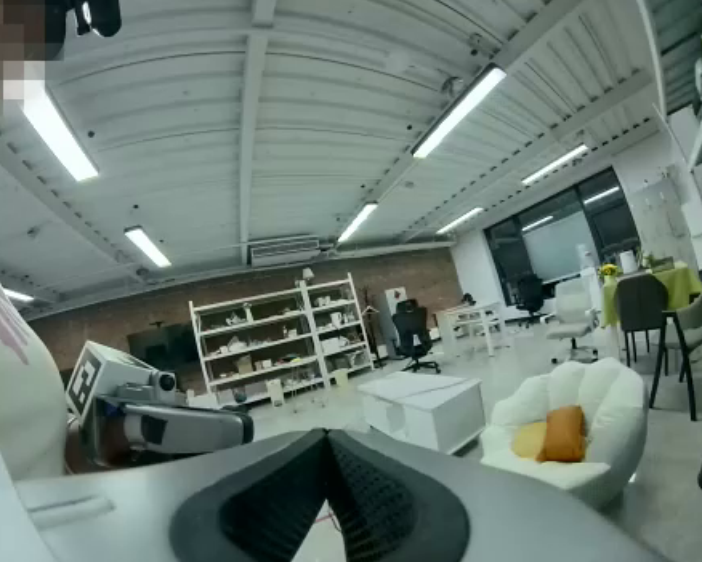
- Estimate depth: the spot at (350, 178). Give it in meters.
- about 3.21 metres
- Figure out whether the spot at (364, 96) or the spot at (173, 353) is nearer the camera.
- the spot at (364, 96)
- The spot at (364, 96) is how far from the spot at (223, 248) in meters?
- about 3.19 metres
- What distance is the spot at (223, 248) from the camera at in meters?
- about 3.86 metres
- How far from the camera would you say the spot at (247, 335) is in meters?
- about 3.97 metres
